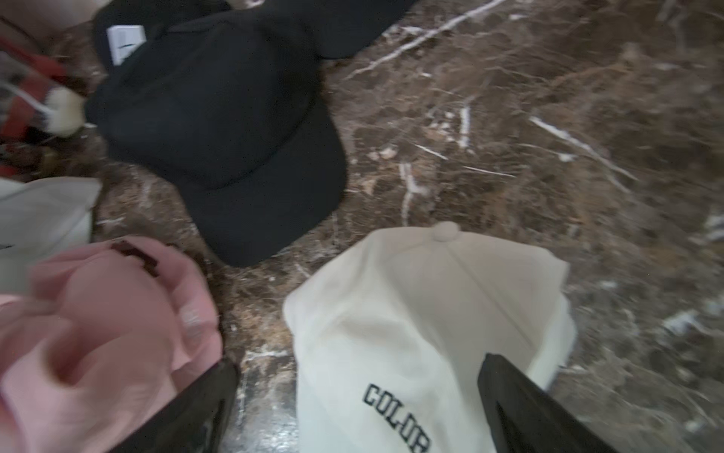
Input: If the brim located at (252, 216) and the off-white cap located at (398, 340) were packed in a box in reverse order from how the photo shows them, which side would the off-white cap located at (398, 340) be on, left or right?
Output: Left.
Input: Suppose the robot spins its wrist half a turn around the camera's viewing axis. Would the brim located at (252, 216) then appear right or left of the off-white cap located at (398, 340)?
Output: Right.
